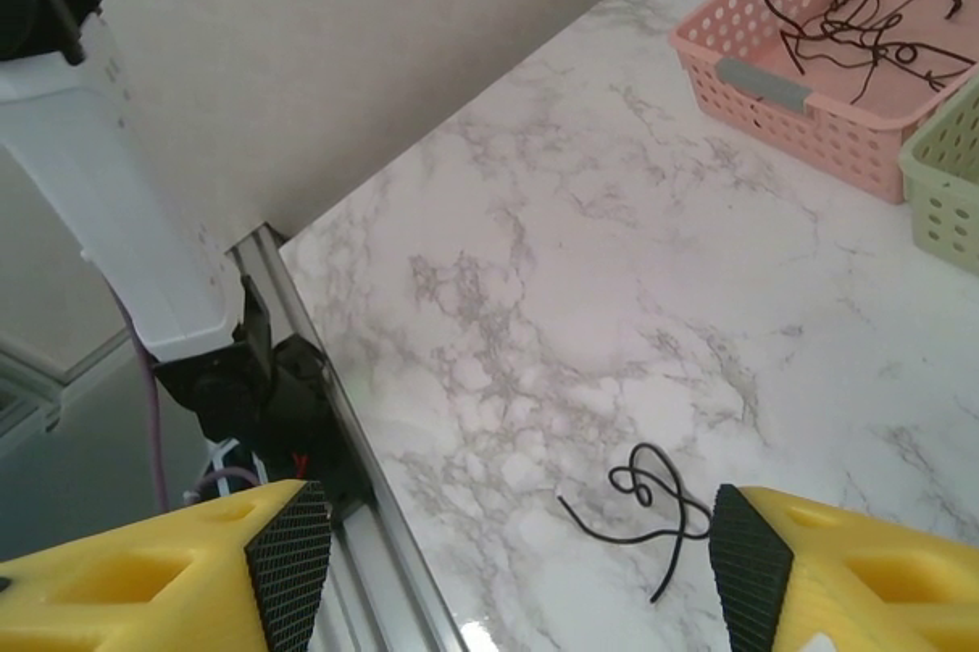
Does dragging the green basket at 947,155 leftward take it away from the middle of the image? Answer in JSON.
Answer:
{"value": "no"}
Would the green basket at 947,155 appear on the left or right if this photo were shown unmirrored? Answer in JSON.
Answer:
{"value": "right"}
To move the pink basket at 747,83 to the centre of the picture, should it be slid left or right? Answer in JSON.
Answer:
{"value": "left"}
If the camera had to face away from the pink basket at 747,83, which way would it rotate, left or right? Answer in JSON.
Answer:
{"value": "left"}
